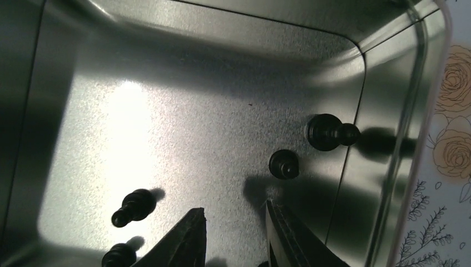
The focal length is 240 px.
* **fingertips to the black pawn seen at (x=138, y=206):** 0.06m
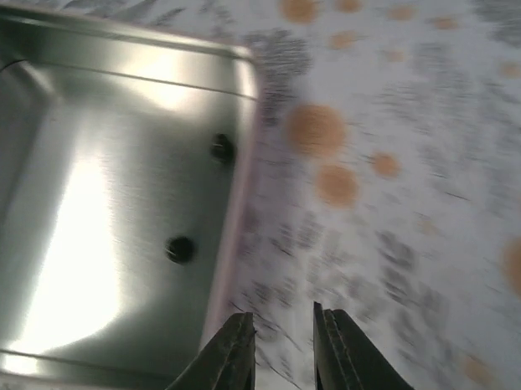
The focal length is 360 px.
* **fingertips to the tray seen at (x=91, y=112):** 0.22m
